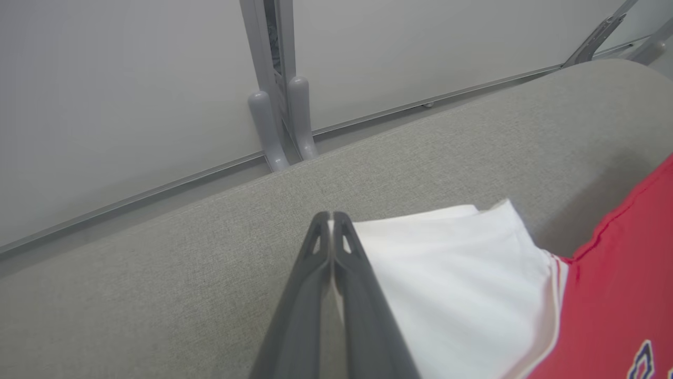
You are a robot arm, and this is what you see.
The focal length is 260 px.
**Question:** Which is closer: the spot at [572, 78], the spot at [567, 202]?
[1] the spot at [572, 78]
[2] the spot at [567, 202]
**Answer:** 2

**Question:** Which is closer: the spot at [211, 362], the spot at [309, 173]?
[1] the spot at [211, 362]
[2] the spot at [309, 173]
**Answer:** 1

**Question:** How far is the spot at [426, 163] from me, looking through this camera?
[1] 12.9cm
[2] 6.7cm
[3] 24.6cm
**Answer:** 3

